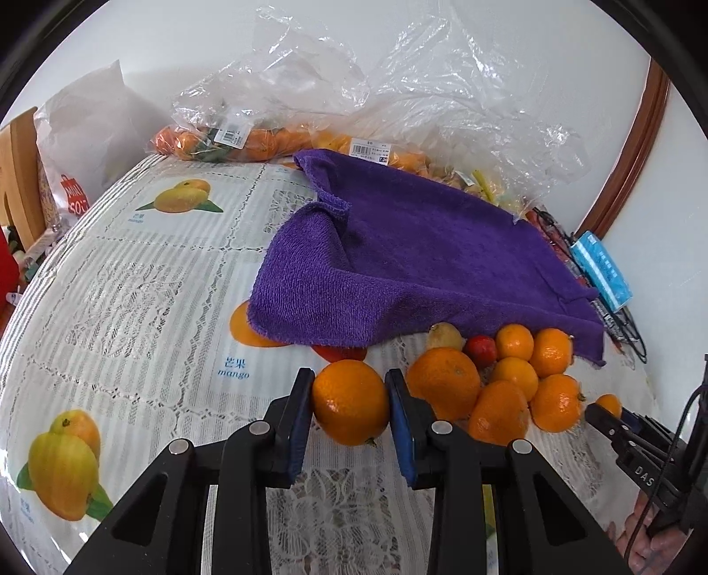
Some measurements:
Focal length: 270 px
Tell me: the orange at (351, 401) or the spot at (123, 220), which is nearer the camera?

the orange at (351, 401)

Find the distance between the purple towel at (421, 257) and the camera. A rough figure will do.

233mm

Distance of the spot at (463, 399) from camera < 80mm?

no

Estimate how far from the lens the spot at (559, 425) is. A rough figure will do.

132mm

What's the camera's distance to the spot at (439, 184)? A rough figure will do.

303mm

The spot at (404, 329) closer than 110mm to the lens?

no

depth from camera for the spot at (334, 251)
A rough figure will do.

153mm

At what distance from the camera does the spot at (227, 428) appear? A rough figure will do.

108mm

